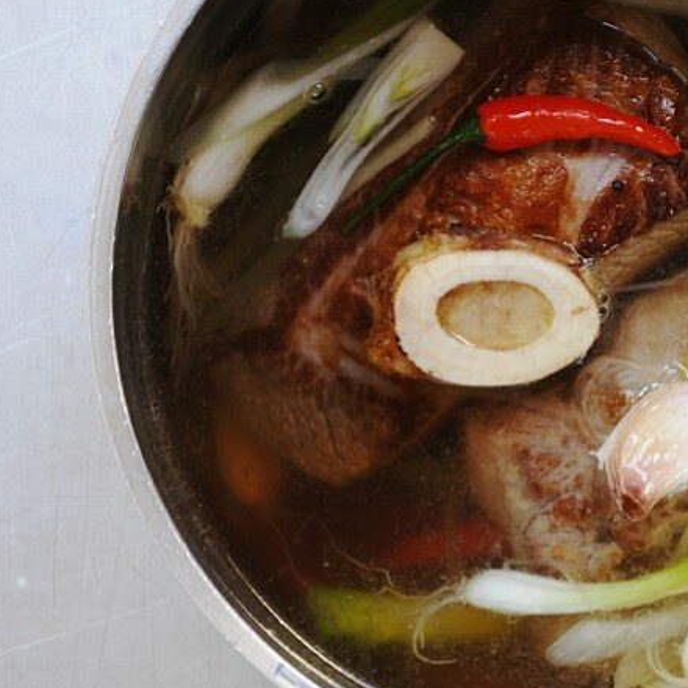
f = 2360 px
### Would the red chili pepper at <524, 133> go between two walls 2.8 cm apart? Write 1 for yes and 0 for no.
1

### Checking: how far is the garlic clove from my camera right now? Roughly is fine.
roughly 54 cm

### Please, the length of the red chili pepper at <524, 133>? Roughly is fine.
roughly 8 cm

